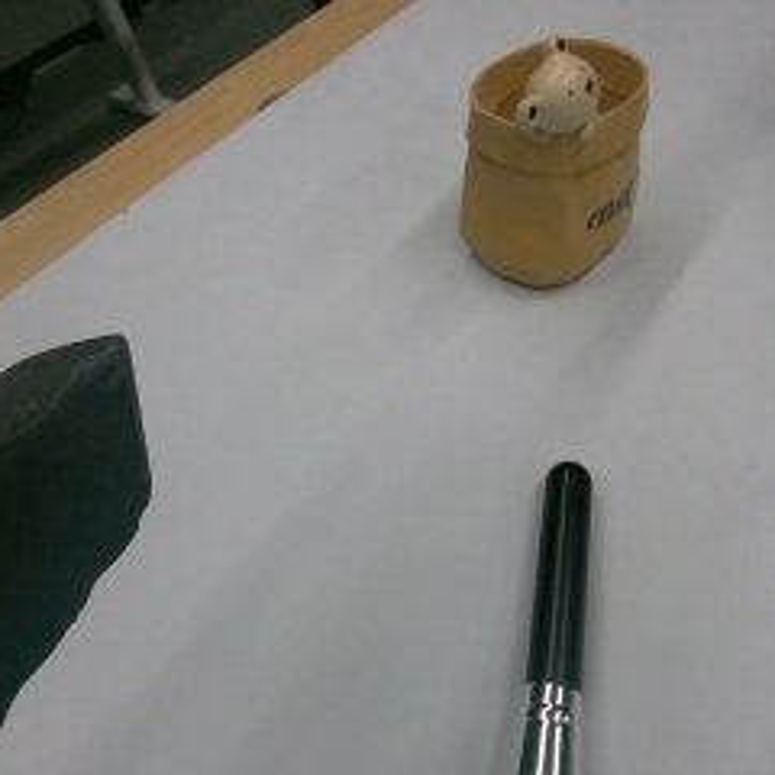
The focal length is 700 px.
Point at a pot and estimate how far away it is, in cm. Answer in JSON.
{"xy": [553, 159], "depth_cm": 27.4}
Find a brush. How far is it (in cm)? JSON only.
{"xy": [557, 615], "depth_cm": 21.4}
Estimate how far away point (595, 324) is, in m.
0.308
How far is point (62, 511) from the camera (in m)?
0.068
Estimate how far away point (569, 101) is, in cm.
24.8
